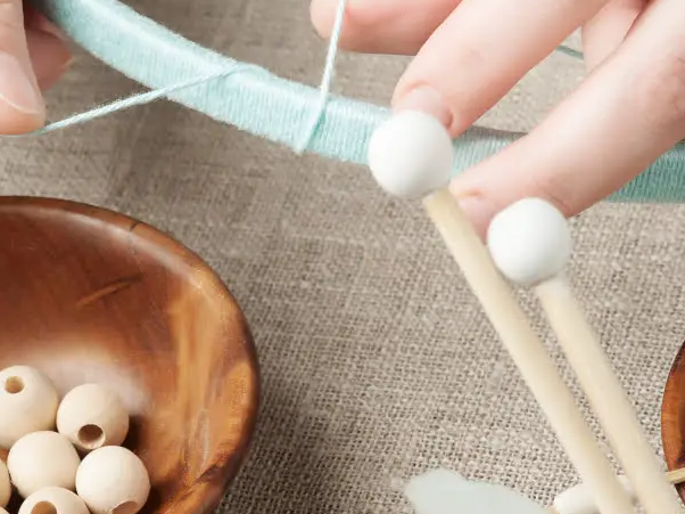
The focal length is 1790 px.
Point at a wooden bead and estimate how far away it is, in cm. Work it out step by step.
Location: (411, 155)
Opposite edges: (398, 112), (423, 196)
Apparent size = √((423 − 398)² + (196 − 112)²) = 88 px
True size ≈ 1.3 cm
Depth = focal length × true size ÷ apparent size = 1790 × 1.3 ÷ 88 = 26.4 cm
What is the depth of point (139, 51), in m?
0.424
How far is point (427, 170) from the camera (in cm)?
26.6
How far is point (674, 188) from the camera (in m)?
0.404
